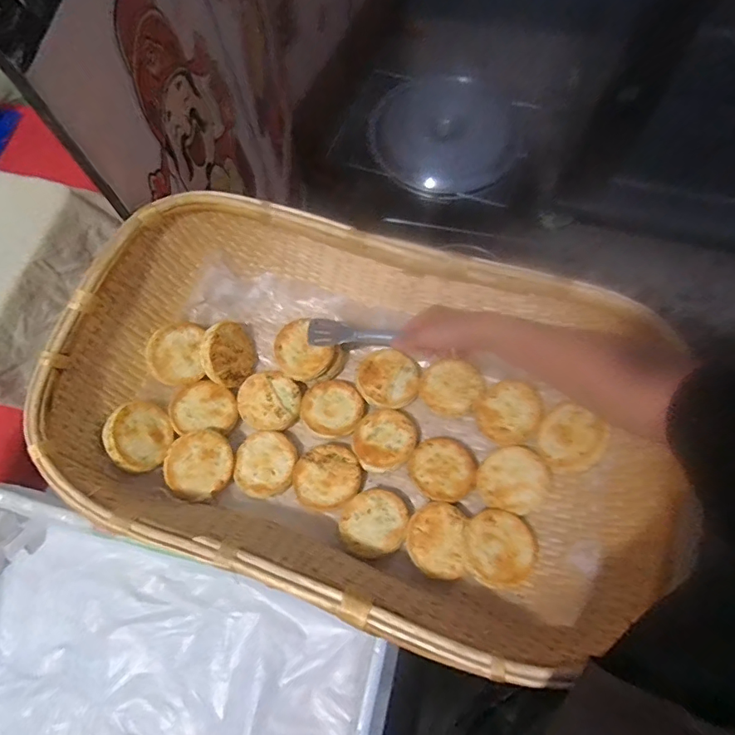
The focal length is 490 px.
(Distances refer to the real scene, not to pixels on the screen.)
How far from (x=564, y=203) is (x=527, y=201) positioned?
0.136 meters

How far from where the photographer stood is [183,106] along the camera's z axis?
2.730ft

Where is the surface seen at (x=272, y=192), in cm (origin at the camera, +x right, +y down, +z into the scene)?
(-26.0, -48.2, 134.5)

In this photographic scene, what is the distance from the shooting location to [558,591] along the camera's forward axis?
2.010 ft

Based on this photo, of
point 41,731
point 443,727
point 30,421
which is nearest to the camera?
point 443,727

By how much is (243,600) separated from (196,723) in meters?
0.156

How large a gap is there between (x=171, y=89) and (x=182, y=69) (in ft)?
0.227

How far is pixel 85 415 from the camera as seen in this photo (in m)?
0.674

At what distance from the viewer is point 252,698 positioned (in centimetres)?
65.0

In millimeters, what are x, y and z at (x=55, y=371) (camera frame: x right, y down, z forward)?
(-396, 5, 622)

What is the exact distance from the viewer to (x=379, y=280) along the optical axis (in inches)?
30.83

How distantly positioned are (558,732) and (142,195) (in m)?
0.782

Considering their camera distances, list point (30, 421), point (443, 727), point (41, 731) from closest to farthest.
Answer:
point (443, 727)
point (30, 421)
point (41, 731)

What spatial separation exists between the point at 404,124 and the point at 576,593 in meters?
1.470

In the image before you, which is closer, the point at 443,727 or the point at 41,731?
the point at 443,727

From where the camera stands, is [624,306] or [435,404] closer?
[624,306]

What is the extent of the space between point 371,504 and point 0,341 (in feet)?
2.431

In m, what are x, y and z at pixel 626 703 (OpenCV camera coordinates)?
(0.155, 0.201, 0.292)

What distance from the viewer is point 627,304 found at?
639 mm

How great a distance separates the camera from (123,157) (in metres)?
0.683

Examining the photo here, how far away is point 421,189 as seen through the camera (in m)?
1.440

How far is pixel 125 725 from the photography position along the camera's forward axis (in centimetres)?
64.5

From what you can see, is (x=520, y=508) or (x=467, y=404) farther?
(x=467, y=404)
